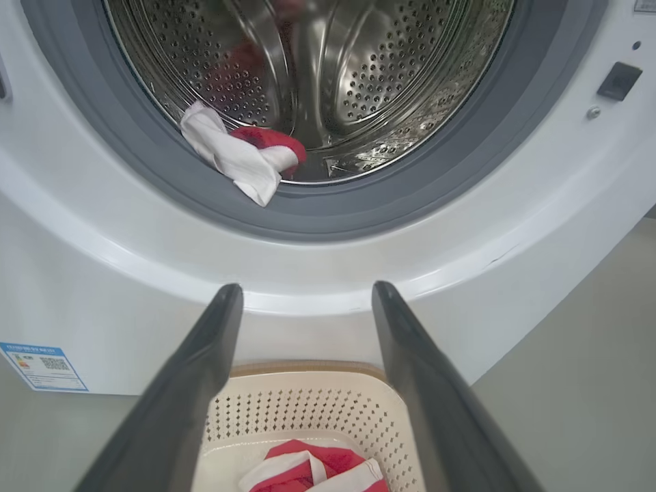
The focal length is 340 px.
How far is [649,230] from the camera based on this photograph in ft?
4.075

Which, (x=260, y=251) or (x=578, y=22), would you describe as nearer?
(x=578, y=22)

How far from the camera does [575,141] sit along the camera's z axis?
256 mm

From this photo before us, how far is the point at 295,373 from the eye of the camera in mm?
382

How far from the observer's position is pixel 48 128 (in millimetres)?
208

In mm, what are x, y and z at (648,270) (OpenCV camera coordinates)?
(977, 74, 1024)

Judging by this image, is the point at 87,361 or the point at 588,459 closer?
the point at 87,361

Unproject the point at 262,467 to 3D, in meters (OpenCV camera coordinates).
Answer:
(-0.079, 0.270, 0.384)

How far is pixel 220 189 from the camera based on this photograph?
27.6 cm

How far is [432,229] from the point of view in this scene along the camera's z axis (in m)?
0.303

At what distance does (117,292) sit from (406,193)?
26.9 centimetres

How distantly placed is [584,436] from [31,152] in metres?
0.816

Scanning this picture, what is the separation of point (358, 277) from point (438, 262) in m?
0.077

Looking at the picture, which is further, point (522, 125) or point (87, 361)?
point (87, 361)

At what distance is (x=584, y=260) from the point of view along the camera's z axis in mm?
319

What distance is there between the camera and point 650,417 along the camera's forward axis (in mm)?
604

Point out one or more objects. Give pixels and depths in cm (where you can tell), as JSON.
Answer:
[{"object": "perforated steel drum", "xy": [347, 68]}, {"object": "blue-edged label", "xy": [43, 365], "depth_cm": 34.8}]

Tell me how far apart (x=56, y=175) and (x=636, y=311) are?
46.44 inches
